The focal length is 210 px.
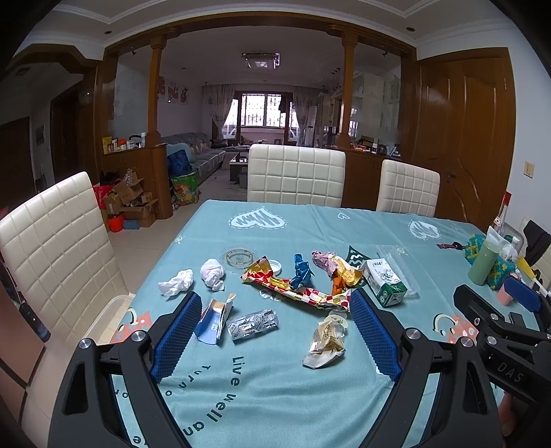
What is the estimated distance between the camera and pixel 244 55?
2.700 meters

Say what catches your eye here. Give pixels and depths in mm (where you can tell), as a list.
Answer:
- green-white box (386, 283): 349 mm
- glass ashtray (238, 258)
- long red-yellow wrapper (298, 294): 333 mm
- teal tablecloth (276, 386): 215 mm
- blue wrapper (302, 274): 358 mm
- torn blue carton (214, 319)

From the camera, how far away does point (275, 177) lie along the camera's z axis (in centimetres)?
82.1

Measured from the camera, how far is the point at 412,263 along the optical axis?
0.466 meters

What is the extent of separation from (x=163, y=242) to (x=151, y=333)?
79.71 inches

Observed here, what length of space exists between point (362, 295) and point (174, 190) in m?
2.799

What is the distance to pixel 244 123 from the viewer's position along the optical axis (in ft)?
16.449

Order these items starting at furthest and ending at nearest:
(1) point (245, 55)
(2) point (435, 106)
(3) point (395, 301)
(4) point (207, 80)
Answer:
(4) point (207, 80) → (1) point (245, 55) → (2) point (435, 106) → (3) point (395, 301)

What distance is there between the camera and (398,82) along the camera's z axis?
1736mm

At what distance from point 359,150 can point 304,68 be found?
120.65 inches

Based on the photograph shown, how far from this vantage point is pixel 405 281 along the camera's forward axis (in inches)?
15.92

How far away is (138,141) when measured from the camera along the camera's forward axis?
1.985m

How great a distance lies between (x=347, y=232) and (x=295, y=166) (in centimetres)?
36.8

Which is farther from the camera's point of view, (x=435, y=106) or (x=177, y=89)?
(x=177, y=89)

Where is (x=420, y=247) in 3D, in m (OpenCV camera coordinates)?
(0.445, 0.040, 0.541)

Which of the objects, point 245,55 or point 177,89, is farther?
point 177,89

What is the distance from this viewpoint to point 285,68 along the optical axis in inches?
138.50

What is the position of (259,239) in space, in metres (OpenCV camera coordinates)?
(-0.041, 0.013, 0.529)
